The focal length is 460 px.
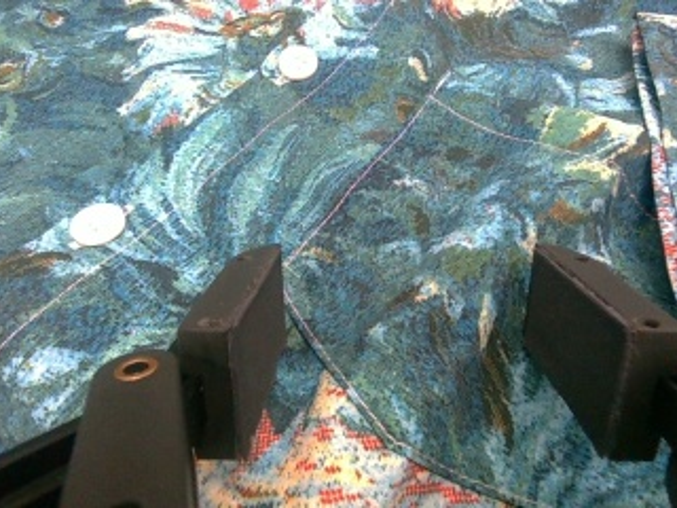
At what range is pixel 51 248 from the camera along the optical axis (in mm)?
123

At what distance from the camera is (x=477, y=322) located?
9.1 cm

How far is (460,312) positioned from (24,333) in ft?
0.350

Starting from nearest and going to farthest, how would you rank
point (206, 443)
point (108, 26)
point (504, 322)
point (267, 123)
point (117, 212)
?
point (206, 443) → point (504, 322) → point (117, 212) → point (267, 123) → point (108, 26)

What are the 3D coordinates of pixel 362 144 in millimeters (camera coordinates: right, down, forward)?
(8, -33, 140)

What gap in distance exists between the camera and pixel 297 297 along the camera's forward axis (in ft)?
0.325

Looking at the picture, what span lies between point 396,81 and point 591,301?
0.106 meters

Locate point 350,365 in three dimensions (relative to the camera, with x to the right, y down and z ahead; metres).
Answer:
(0.002, 0.022, 0.091)

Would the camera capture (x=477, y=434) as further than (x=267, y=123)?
No

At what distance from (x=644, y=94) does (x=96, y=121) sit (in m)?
0.177

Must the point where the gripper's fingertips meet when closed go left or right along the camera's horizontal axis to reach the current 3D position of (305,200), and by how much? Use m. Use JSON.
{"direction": "left", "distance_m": 0.024}

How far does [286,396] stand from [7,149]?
132mm

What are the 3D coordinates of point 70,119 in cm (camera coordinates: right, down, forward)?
(-8.9, -4.5, 15.8)

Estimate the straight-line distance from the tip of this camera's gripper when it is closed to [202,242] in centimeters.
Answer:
4.9

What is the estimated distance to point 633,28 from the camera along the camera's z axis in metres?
0.153

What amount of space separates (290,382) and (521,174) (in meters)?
0.086

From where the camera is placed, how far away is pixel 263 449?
3.69 inches

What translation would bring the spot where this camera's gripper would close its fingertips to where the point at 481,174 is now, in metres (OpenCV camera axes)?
(0.025, -0.029, 0.018)

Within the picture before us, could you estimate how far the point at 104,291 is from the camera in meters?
0.108

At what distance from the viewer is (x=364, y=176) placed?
0.435 ft

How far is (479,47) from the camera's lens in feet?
0.511

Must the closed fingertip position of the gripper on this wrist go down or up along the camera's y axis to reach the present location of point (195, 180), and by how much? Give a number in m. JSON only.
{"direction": "up", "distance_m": 0.026}

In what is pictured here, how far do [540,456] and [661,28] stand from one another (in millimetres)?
151

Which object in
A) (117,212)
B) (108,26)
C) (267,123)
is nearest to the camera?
(117,212)

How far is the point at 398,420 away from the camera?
0.280 feet

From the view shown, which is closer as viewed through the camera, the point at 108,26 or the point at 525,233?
the point at 525,233
